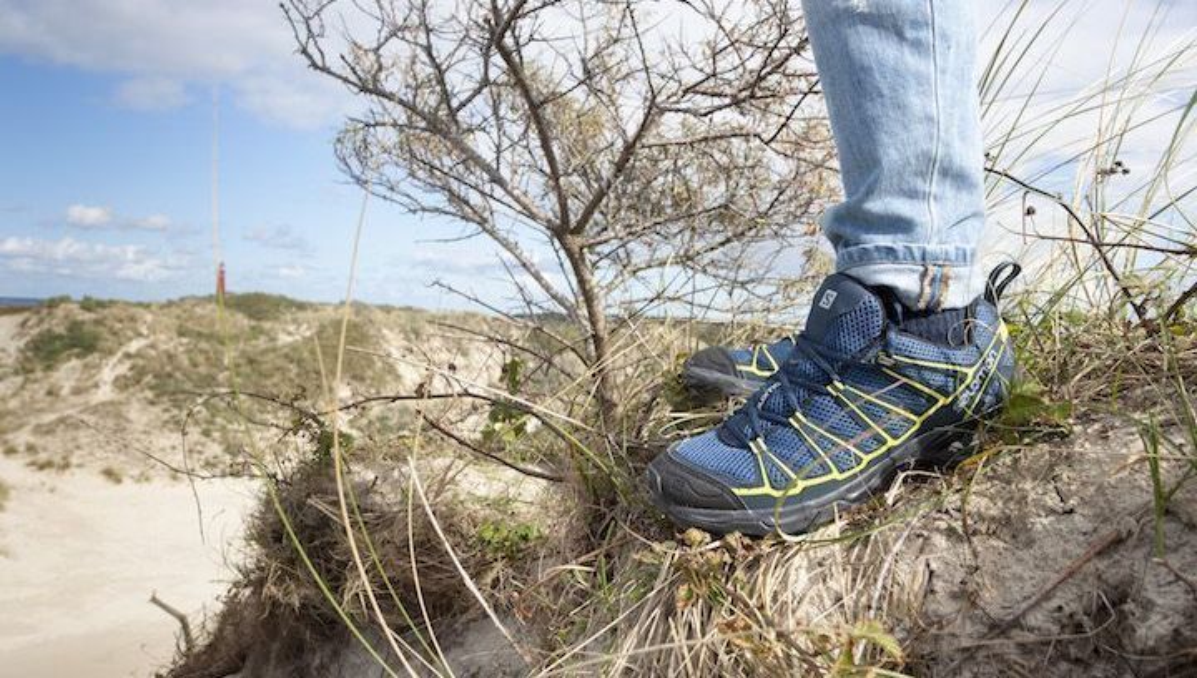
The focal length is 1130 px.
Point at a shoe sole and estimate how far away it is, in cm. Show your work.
Position in the image: (833, 499)
Opposite edges: (677, 522), (973, 446)
Size in the image = sqrt((973 - 677)^2 + (522 - 446)^2) = 306 px
Actual size ≈ 23.9 cm
Depth = focal length * actual size / size in the image = 1130 * 23.9 / 306 = 88.3 cm
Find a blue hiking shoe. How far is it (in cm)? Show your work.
Position in the image: (843, 414)
Opposite edges: (667, 514), (1016, 275)
Size in the image = sqrt((1016 - 667)^2 + (514 - 275)^2) = 423 px
Actual size ≈ 33.7 cm
Depth = focal length * actual size / size in the image = 1130 * 33.7 / 423 = 90.0 cm
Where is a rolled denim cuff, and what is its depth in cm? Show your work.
Position in the image: (916, 273)
Opposite edges: (837, 258), (983, 284)
Size in the image = sqrt((983 - 837)^2 + (284 - 258)^2) = 148 px
Actual size ≈ 11.6 cm
Depth = focal length * actual size / size in the image = 1130 * 11.6 / 148 = 88.6 cm
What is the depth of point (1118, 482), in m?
0.81
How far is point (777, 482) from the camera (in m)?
0.88
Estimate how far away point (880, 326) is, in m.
0.89
